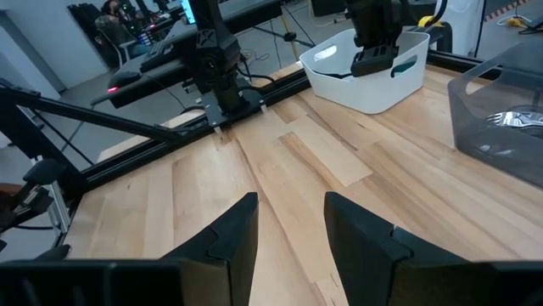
Is the gripper going to be short of the fork at pixel (512, 119) even after moving 12 cm in the direction it points?
=> Yes.
Looking at the image, how far left or right of the fingertips is the fork at pixel (512, 119), in cm? Digits only. Count left as positive.
=> -25.5
